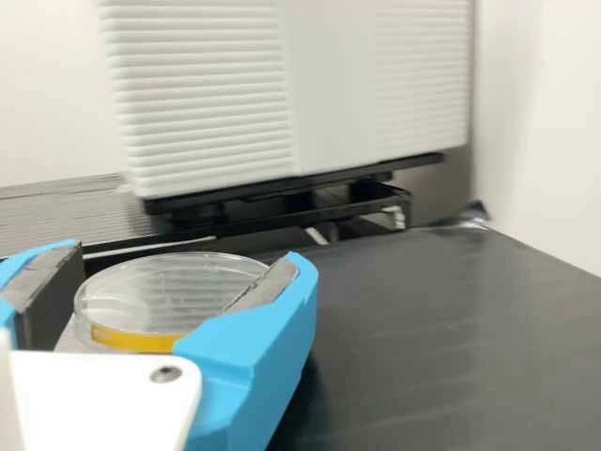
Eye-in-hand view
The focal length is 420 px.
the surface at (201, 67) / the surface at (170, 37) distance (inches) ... 1.0
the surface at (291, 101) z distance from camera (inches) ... 12.7
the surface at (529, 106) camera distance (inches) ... 14.4
